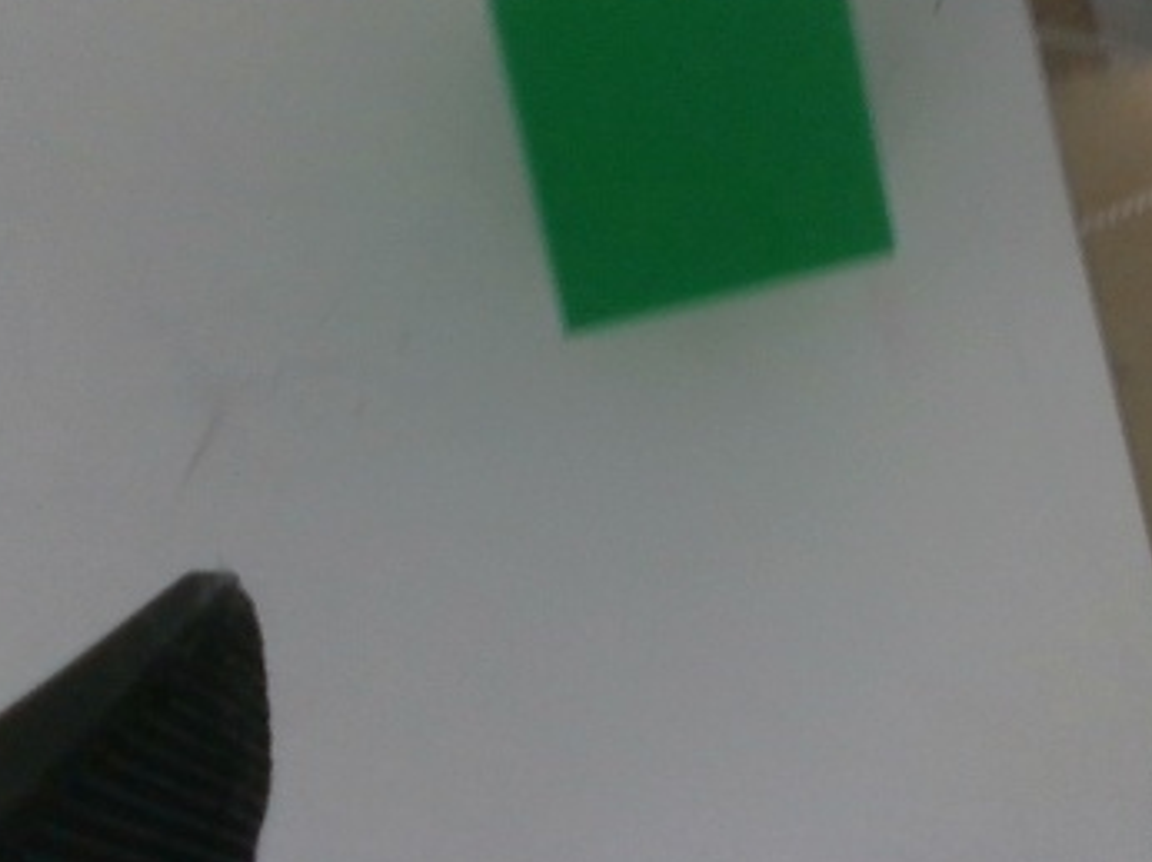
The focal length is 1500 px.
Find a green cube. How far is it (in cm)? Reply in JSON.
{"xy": [680, 44], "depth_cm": 20.4}
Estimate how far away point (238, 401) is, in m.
0.265
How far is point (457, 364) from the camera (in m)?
0.266
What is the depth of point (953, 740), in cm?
28.2
